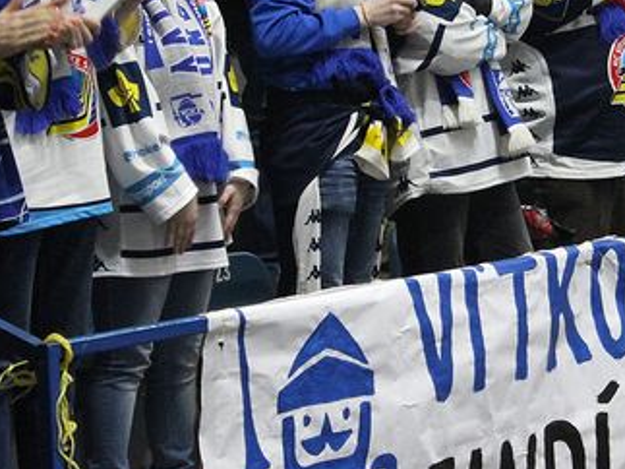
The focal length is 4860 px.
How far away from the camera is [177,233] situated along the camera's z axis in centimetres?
1341

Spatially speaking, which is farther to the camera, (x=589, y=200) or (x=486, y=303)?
(x=589, y=200)

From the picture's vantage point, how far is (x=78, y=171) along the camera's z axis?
1259cm

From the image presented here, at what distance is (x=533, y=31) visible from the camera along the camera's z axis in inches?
653

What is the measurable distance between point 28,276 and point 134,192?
85 centimetres

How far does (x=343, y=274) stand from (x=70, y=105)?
263 cm

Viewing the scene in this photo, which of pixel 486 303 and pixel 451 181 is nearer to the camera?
pixel 486 303

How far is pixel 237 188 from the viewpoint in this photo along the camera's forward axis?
14019mm

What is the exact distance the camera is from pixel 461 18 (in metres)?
15.2

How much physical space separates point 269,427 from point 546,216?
246 inches

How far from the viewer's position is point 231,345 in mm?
10852

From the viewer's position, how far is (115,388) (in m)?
13.0

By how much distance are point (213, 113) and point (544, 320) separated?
147cm

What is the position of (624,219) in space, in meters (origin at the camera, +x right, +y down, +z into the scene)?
(1.09, -0.05, 17.07)

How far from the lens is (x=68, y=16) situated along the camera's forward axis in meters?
12.0

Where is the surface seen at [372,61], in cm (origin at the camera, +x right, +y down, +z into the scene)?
(18, -52, 1466)

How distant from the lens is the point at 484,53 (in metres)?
15.3

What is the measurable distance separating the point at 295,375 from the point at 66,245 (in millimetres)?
1718

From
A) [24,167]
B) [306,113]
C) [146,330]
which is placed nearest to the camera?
[146,330]

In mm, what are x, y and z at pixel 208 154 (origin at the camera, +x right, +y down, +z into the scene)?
(-297, -228, 13808)

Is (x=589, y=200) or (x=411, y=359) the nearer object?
(x=411, y=359)

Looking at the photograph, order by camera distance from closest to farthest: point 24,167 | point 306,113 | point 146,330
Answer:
point 146,330, point 24,167, point 306,113

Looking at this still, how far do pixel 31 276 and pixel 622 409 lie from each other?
186 centimetres
